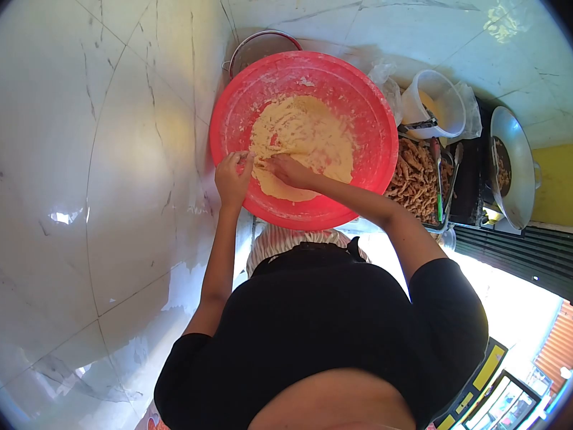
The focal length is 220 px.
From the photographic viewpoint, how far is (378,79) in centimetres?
47.6

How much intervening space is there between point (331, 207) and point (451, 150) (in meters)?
0.544

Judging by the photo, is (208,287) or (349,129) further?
(349,129)

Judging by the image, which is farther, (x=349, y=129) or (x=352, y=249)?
(x=349, y=129)

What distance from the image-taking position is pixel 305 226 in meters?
0.478

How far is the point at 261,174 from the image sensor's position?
1.999ft

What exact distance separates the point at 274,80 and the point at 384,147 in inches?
13.44

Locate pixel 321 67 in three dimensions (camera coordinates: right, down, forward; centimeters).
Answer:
(9.7, -38.2, 47.6)

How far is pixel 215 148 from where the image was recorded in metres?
0.458

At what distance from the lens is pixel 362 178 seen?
56.5 cm

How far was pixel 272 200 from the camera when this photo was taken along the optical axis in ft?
1.871

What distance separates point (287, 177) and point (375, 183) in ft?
0.715

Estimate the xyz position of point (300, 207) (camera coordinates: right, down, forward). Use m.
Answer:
(0.036, -0.018, 0.573)

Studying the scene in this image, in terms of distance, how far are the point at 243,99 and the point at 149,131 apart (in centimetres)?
33.8

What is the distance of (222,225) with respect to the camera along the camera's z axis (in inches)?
17.10

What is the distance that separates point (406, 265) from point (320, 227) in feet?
0.740

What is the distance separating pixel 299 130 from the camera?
2.005 feet

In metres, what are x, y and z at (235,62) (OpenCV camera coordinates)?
(-0.126, -0.399, 0.462)

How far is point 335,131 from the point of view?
0.626 m

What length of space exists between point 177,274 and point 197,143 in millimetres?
269
